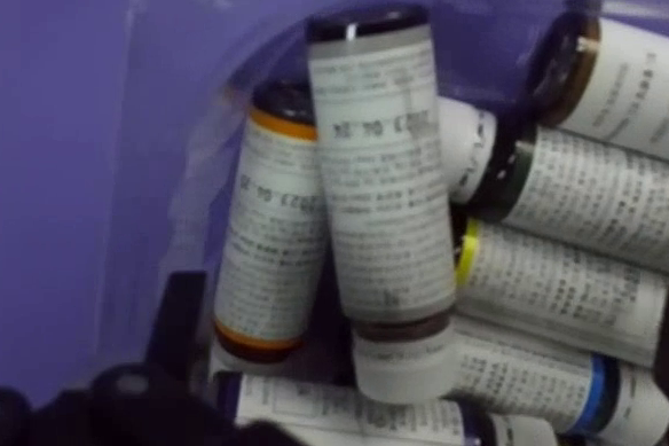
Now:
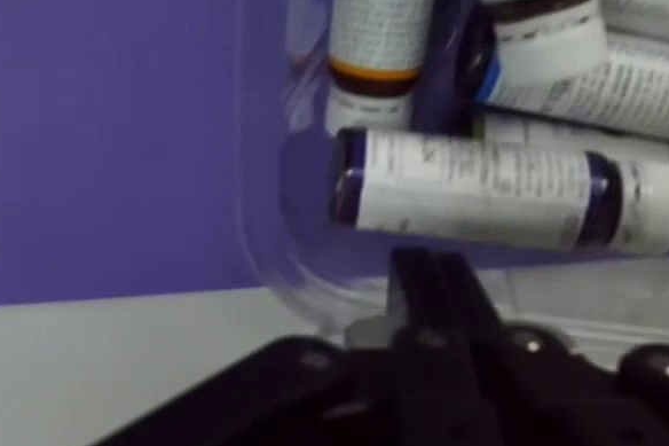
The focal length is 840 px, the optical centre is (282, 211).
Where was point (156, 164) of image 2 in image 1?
[40, 385]
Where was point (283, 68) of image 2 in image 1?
hidden
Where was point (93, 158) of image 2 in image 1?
out of view
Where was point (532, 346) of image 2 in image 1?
on the gripper
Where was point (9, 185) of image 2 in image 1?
out of view
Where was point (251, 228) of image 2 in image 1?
out of view
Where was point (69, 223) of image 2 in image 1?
out of view
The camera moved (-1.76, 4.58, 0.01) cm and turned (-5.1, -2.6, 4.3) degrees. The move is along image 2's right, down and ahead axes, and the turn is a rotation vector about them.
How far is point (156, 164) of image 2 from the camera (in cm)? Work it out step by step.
Same point in image 1: (40, 385)
Lens distortion: small
With the camera's turn undone = (40, 385) rotated by (5.1, 2.6, -4.3) degrees = (95, 322)
Disparity in y = 322 - 164 = 158 px
Pixels from centre = 322 - 211 = 111 px
Depth = (focal length * move down - pixels from centre * move ahead) / disparity = (840 * 4.58 - 111 * 0.01) / 158 = (3847.2 - 1.11) / 158 = 3846.09 / 158 = 24.3 cm
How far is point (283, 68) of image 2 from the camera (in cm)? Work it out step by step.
Same point in image 1: hidden, so can't triangulate
Estimated depth: about 22.2 cm
